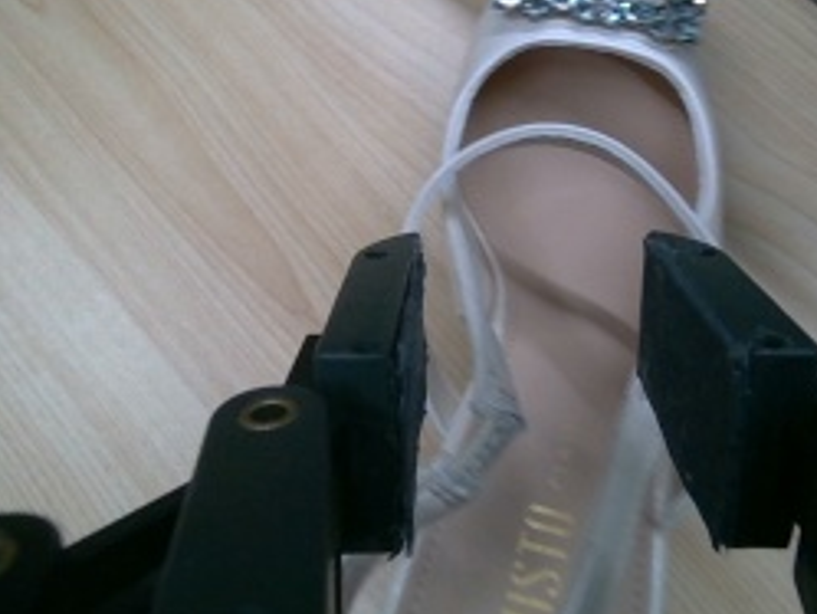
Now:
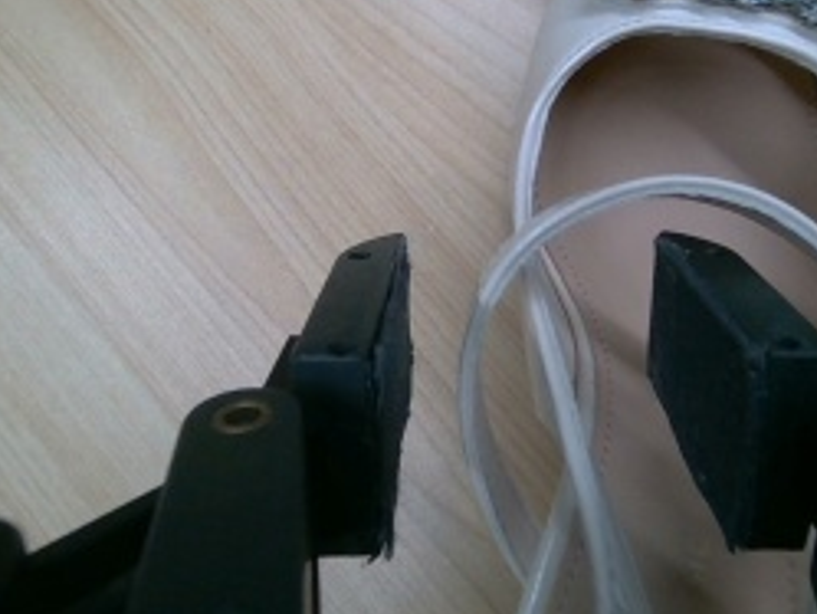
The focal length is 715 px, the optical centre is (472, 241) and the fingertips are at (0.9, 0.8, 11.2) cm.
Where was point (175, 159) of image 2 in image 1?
[178, 154]
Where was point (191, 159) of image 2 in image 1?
[191, 154]
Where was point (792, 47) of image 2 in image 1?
[646, 56]
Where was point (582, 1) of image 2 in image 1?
[494, 24]
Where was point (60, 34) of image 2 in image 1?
[87, 58]
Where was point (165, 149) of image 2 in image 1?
[170, 146]
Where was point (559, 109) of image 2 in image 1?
[477, 105]
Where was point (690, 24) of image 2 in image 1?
[571, 39]
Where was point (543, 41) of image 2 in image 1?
[470, 59]
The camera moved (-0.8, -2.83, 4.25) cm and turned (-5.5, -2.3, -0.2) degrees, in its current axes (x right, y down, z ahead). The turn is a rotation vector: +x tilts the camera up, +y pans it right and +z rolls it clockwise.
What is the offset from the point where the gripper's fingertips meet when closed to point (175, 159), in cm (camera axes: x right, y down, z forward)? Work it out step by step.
Same point in image 1: (178, 154)
Lens distortion: small
With the camera's turn undone = (178, 154) rotated by (5.5, 2.3, 0.2) degrees = (207, 84)
Parallax in y = 84 - 159 = -75 px
Pixels from centre = 84 - 241 = -157 px
Depth = (focal length * move down - pixels from centre * move ahead) / parallax = (715 * (-2.83) - (-157) * 4.25) / (-75) = (-2023.45 - (-667.25)) / (-75) = -1356.2 / (-75) = 18.1 cm
Right of the camera = (x - centre x) * depth / focal length = (175 - 472) * 18.1 / 715 = -7.5 cm
Down from the camera = (y - centre y) * depth / focal length = (159 - 241) * 18.1 / 715 = -2.1 cm
Offset = (right, down, depth) - fingertips = (-7.5, -2.1, 18.1) - (0.9, 0.8, 11.2) = (-8.4, -2.9, 6.9) cm
Between the fingers? no
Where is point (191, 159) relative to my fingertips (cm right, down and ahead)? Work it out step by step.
Same point in image 1: (191, 154)
Lens distortion: small
With the camera's turn undone = (191, 154) rotated by (5.5, 2.3, 0.2) degrees = (220, 84)
Parallax in y = 84 - 159 = -75 px
Pixels from centre = 84 - 241 = -157 px
Depth = (focal length * move down - pixels from centre * move ahead) / parallax = (715 * (-2.83) - (-157) * 4.25) / (-75) = (-2023.45 - (-667.25)) / (-75) = -1356.2 / (-75) = 18.1 cm
Right of the camera = (x - centre x) * depth / focal length = (191 - 472) * 18.1 / 715 = -7.1 cm
Down from the camera = (y - centre y) * depth / focal length = (159 - 241) * 18.1 / 715 = -2.1 cm
Offset = (right, down, depth) - fingertips = (-7.1, -2.1, 18.1) - (0.9, 0.8, 11.2) = (-8.0, -2.9, 6.9) cm
Between the fingers? no
